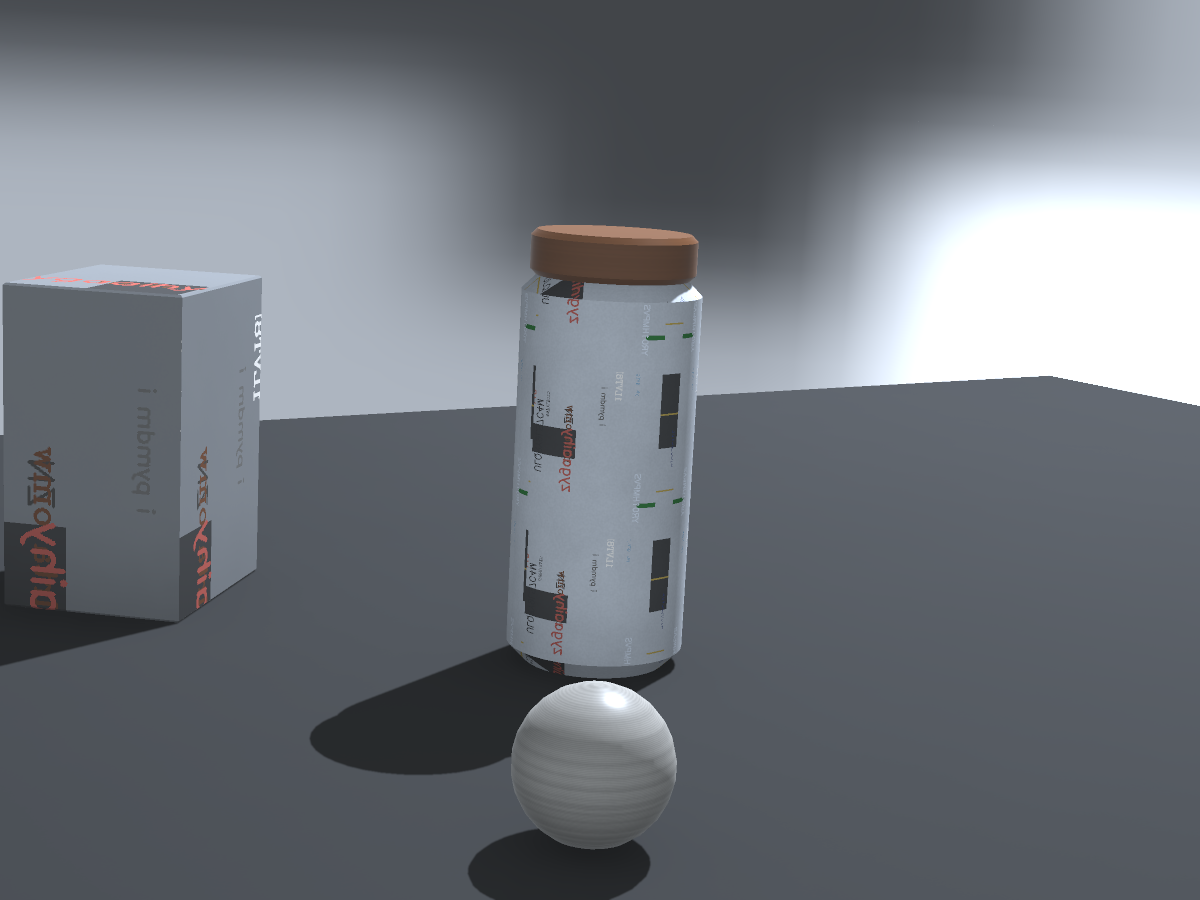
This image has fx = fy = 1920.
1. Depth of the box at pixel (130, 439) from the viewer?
26.3 inches from the camera.
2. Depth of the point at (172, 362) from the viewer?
26.0 inches from the camera.
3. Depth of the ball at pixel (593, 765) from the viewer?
18.6 inches from the camera.
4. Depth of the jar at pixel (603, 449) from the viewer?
24.3 inches from the camera.
